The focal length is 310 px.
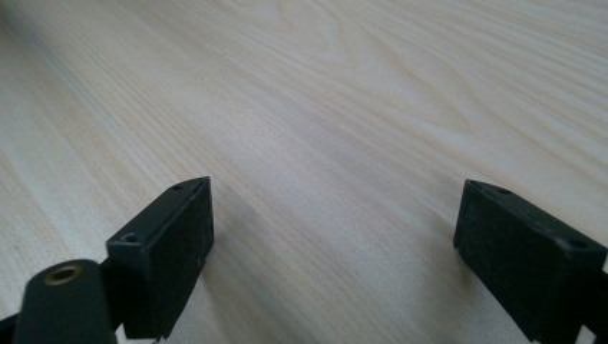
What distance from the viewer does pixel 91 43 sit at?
150mm

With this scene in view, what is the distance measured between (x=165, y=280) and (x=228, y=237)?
0.128 feet

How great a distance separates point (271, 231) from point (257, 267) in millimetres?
12

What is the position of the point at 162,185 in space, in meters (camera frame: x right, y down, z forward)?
(-0.051, 0.005, 0.112)

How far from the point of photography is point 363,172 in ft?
0.376

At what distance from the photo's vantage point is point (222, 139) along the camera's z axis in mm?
122

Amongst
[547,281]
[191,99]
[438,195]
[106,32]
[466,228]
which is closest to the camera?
[547,281]

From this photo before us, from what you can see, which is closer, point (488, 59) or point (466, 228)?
point (466, 228)

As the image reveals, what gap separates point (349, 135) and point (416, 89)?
39mm

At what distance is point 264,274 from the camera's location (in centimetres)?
9.7

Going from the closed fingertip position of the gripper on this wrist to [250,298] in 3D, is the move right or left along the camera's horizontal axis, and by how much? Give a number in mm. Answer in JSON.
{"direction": "left", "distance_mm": 25}

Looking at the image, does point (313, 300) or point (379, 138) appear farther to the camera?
point (379, 138)

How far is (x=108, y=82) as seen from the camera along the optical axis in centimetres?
13.7

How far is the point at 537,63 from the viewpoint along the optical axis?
14.0 centimetres

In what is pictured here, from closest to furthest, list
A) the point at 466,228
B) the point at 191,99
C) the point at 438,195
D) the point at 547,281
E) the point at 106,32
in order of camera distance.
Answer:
the point at 547,281 → the point at 466,228 → the point at 438,195 → the point at 191,99 → the point at 106,32

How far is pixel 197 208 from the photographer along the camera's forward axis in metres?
0.079

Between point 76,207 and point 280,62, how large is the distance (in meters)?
0.099

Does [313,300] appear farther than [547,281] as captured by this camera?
Yes

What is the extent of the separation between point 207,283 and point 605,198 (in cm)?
13.9

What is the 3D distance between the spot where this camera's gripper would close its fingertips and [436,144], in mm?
48

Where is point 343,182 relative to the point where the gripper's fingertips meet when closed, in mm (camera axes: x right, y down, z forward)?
(6, -5, 0)

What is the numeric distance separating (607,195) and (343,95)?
102 mm

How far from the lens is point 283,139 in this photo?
12.2cm

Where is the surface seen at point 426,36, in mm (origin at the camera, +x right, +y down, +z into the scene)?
(60, -66, 150)

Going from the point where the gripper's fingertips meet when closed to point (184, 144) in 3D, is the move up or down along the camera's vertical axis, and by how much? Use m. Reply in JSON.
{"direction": "up", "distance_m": 0.019}

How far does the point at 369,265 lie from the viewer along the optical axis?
0.098 metres

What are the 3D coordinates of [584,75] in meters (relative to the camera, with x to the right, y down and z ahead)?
(0.124, -0.043, 0.136)
